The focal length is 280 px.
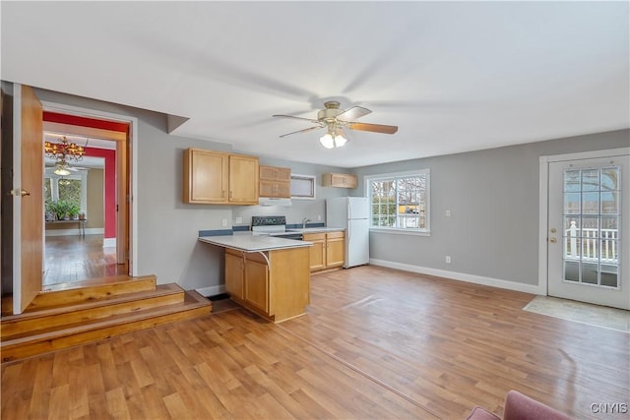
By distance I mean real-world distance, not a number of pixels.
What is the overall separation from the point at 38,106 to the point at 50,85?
716 millimetres

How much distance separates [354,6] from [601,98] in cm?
272

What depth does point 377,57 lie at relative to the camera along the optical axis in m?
1.91

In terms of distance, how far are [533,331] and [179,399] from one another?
136 inches

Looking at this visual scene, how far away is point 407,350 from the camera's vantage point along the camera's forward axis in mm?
2656

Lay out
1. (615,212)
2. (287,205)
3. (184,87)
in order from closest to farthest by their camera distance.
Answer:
(184,87), (615,212), (287,205)

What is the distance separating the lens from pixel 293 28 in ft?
5.32

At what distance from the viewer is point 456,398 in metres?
1.98

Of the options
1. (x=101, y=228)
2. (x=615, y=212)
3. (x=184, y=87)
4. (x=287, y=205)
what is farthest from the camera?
(x=101, y=228)

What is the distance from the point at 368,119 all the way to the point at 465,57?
1.37 m

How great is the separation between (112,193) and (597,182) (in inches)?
391

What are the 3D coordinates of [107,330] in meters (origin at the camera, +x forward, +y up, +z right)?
(2.91, -1.24, -2.14)

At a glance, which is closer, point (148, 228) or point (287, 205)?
point (148, 228)

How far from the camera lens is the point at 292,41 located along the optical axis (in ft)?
5.74

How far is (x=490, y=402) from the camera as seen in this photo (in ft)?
6.38

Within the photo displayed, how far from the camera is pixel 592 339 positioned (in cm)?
284

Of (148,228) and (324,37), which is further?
(148,228)

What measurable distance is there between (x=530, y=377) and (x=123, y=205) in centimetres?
551

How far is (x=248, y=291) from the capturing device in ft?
11.9

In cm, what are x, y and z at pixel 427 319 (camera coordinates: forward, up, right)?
(340, -132, 136)

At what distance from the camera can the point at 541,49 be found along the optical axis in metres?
1.81

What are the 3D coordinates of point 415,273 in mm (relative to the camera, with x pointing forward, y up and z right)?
(5676, -1290, 2035)
